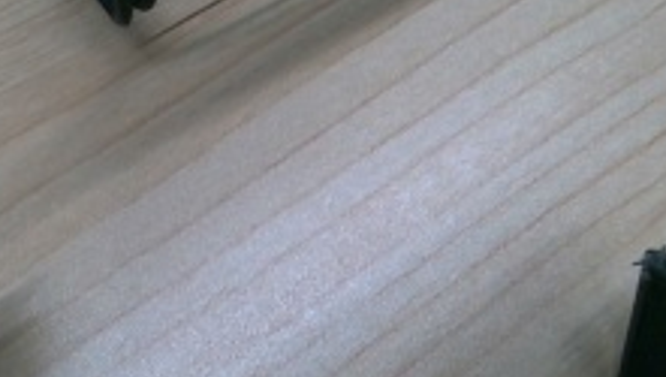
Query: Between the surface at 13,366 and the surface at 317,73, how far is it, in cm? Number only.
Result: 7.1
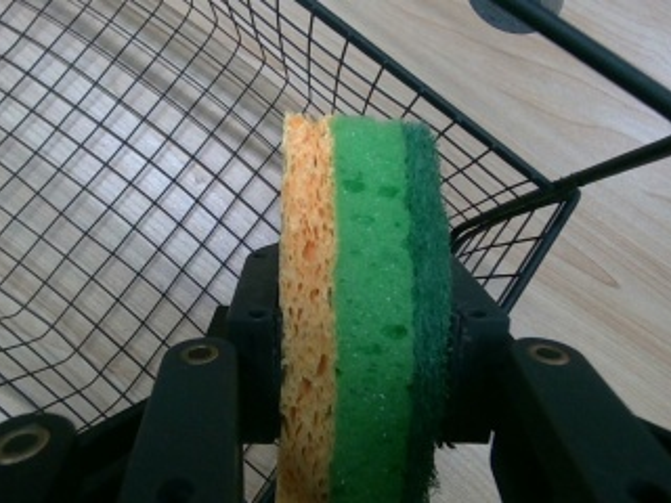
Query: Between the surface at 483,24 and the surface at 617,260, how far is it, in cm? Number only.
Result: 12.5
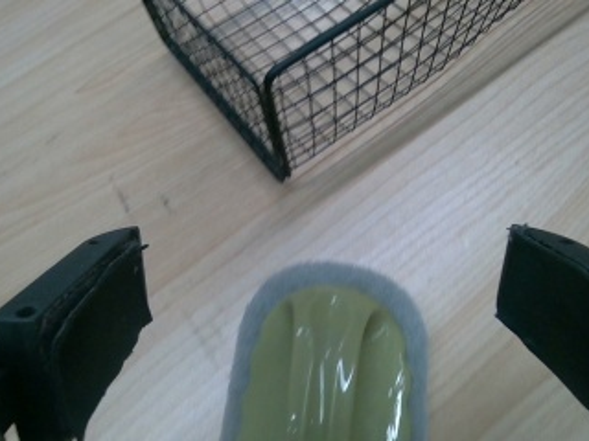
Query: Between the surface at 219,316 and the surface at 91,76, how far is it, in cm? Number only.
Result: 19.9
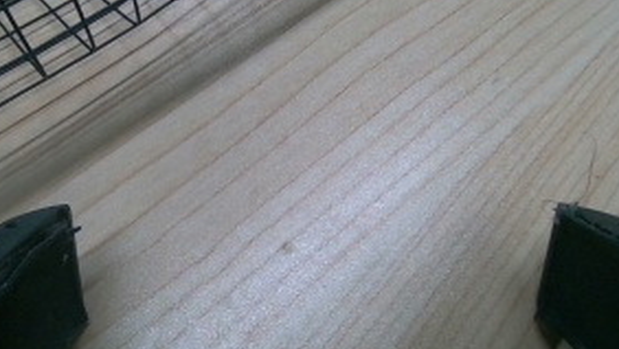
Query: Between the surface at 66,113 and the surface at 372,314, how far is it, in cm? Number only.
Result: 8.7
